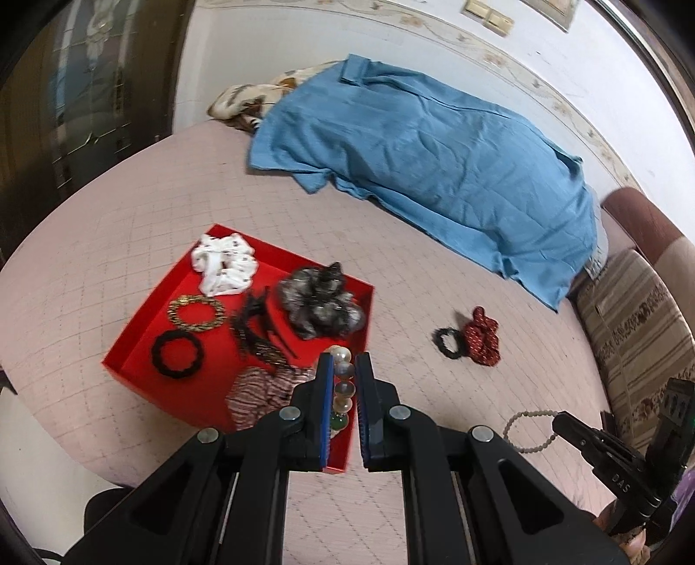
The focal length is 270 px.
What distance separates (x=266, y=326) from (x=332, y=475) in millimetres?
170

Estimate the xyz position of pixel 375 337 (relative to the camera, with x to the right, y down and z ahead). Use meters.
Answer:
(0.039, 0.060, 0.344)

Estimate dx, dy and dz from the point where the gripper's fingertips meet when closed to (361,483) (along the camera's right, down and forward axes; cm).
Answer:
(1.6, 15.1, 7.9)

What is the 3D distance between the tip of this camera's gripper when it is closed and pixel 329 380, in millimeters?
31

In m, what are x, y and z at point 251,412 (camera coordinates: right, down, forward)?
(-0.077, 0.098, 0.192)

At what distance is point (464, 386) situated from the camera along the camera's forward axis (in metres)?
0.34

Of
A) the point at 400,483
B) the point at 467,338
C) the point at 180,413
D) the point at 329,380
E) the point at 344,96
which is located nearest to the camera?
the point at 329,380

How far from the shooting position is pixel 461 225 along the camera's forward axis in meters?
0.60

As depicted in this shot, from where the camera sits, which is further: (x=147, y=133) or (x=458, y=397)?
(x=147, y=133)

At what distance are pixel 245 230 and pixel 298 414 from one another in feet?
1.20

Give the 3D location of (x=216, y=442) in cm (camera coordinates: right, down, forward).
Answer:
(-3.8, 4.5, 6.3)

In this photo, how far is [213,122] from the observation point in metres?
0.62

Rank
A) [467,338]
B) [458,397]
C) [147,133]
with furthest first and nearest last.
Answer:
[147,133], [467,338], [458,397]

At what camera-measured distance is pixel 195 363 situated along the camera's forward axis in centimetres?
22.4

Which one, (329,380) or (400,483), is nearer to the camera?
(329,380)

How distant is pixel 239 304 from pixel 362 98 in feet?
2.12

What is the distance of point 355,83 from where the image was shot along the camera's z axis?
623 mm

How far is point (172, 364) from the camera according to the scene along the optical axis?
21.6cm

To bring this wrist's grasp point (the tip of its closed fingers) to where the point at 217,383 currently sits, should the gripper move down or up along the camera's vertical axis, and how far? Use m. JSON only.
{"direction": "down", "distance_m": 0.055}

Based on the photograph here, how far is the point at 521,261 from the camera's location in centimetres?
63.3

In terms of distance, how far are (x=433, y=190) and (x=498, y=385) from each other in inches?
17.25

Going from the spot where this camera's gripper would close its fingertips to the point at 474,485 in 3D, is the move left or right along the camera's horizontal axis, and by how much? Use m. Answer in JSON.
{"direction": "right", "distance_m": 0.035}

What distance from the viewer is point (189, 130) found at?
57.2cm

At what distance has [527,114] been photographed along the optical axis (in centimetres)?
60.9

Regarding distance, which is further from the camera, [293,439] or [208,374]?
[208,374]

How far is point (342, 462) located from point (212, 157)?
0.63 metres

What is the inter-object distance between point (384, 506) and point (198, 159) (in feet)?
2.28
